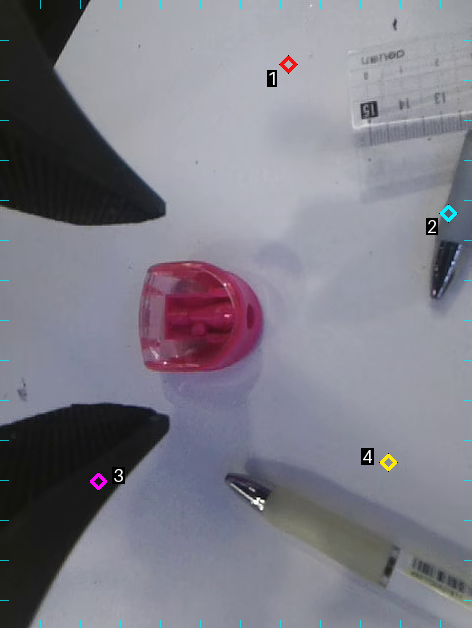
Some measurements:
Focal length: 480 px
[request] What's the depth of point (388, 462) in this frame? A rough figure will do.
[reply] approximately 0.15 metres
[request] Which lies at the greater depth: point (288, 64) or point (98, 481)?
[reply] point (288, 64)
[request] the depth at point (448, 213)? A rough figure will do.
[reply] approximately 0.14 metres
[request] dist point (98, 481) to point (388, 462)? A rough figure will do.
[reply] approximately 0.09 metres
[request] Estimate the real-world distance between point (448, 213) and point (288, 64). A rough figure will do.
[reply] approximately 0.08 metres
